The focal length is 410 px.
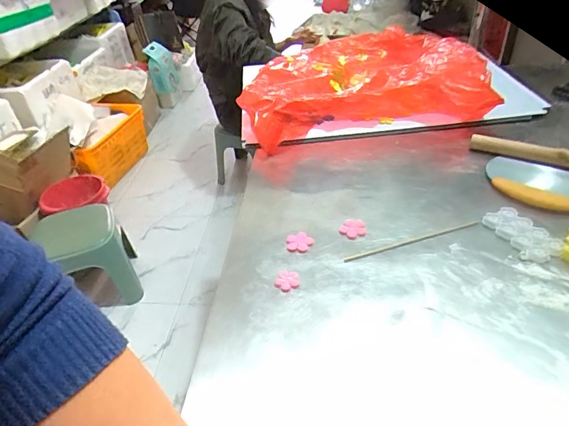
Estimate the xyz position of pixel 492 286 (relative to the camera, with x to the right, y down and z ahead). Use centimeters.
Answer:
(23.0, 8.1, 45.4)

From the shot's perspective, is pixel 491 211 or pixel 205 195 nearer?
pixel 491 211

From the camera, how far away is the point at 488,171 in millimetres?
633

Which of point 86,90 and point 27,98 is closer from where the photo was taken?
point 27,98

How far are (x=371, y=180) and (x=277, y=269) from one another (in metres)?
0.24

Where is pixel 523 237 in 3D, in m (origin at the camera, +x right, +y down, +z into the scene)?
(0.290, 0.030, 0.499)

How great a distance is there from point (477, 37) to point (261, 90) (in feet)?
2.96

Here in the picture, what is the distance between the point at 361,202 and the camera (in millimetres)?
591

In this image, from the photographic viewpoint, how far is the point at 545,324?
1.346 feet

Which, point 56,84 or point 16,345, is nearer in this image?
point 16,345

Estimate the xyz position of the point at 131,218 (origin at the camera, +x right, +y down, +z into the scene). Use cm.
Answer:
(-72.6, 2.6, 195.8)

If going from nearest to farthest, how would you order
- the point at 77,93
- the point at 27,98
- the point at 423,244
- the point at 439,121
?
the point at 423,244
the point at 439,121
the point at 27,98
the point at 77,93

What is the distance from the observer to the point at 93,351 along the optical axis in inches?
8.75

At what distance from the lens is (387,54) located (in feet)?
3.16

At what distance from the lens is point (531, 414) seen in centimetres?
34.4

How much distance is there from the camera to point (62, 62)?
7.709 ft

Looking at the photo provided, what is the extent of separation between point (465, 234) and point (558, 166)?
0.24 m

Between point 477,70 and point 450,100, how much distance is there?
65 mm

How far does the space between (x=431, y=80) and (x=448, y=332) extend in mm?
520

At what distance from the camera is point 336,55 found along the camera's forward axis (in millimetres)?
1004

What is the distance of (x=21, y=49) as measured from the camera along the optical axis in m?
1.92

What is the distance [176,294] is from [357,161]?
108.7cm

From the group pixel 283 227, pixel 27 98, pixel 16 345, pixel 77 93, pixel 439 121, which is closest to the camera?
pixel 16 345
